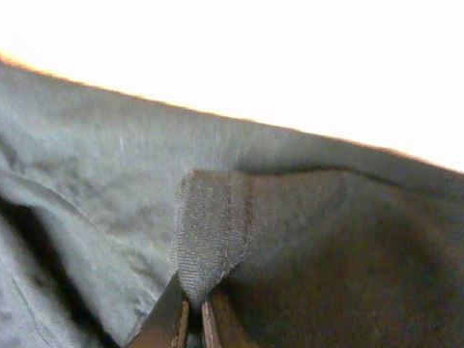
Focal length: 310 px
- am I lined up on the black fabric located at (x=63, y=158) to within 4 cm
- Nope
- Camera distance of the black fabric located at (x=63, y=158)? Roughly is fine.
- About 20 cm
